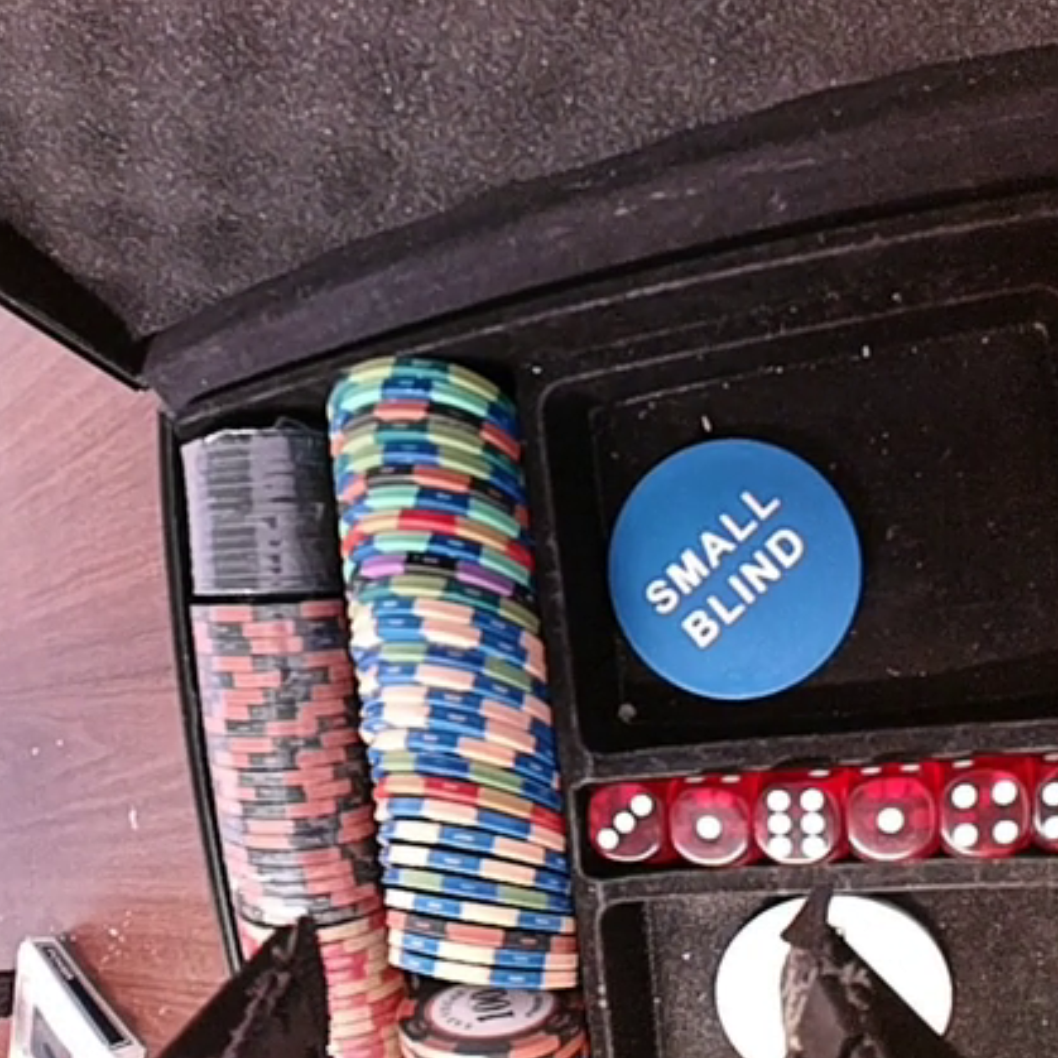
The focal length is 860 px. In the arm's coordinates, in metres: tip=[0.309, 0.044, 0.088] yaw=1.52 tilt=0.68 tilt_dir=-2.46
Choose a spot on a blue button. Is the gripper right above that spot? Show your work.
Blue button: pixel (736, 554)
Spot straight below the gripper: (705, 836)
Offset right in the picture ≈ 0.003 m
Offset up in the picture ≈ 0.050 m
Picture right, in the arm's axes = (cos(yaw), sin(yaw)) = (cos(1.52), sin(1.52)) = (0.051, 0.999)
Picture up, in the arm's axes = (-sin(yaw), cos(yaw)) = (-0.999, 0.051)
Move = offset right · picture right + offset up · picture up = 0.003 · (0.051, 0.999) + 0.050 · (-0.999, 0.051) = (-0.050, 0.006) m
Target = tip + move = (0.309, 0.044) + (-0.050, 0.006) = (0.259, 0.050) m
Length of the move = √((-0.050)² + 0.006²) = 0.050 m
Lined up (within 0.02 m)? 0.050 ≥ 0.02, so no
